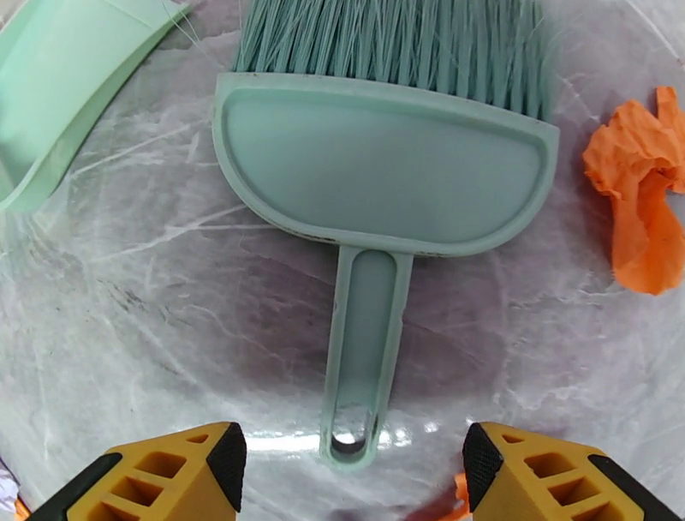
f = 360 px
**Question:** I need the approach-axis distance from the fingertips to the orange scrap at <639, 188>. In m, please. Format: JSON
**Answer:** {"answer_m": 0.055}

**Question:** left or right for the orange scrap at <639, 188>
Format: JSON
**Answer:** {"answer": "right"}

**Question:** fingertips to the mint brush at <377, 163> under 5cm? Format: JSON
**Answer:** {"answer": false}

